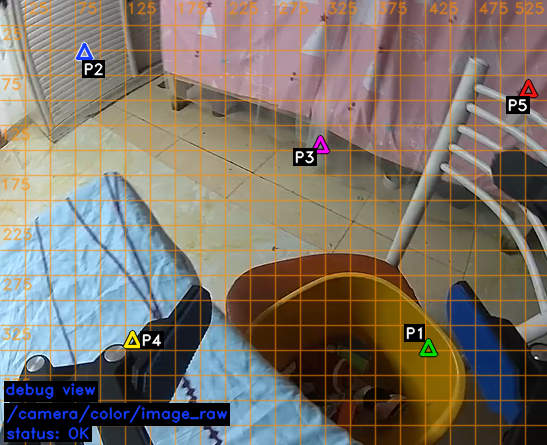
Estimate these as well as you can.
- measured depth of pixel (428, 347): 32.5 cm
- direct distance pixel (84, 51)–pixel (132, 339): 204.5 cm
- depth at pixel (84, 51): 150.6 cm
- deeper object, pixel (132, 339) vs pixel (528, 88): pixel (528, 88)
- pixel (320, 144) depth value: 128.1 cm
